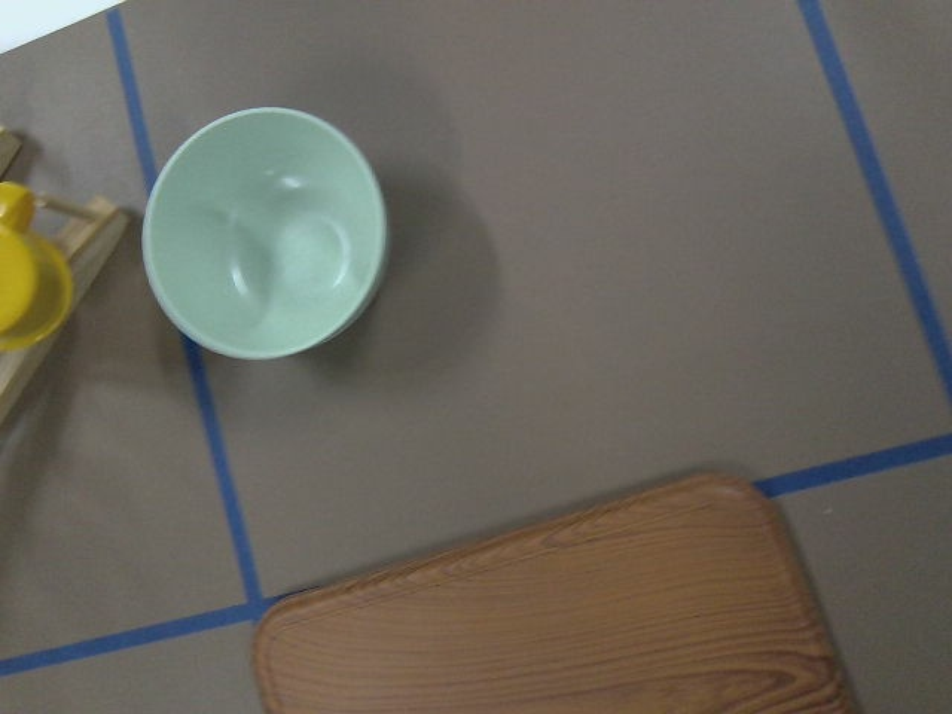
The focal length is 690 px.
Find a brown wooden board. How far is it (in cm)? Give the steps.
Location: (662, 598)
Endpoints: (302, 594), (809, 594)
Apparent size = 809 − 302 = 507 px
Real size ≈ 27.2 cm
Distance from the camera = focal length × real size ÷ apparent size = 690 × 27.2 ÷ 507 = 37.0 cm
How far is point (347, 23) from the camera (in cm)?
42.5
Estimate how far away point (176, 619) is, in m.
0.42
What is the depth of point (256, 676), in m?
0.40
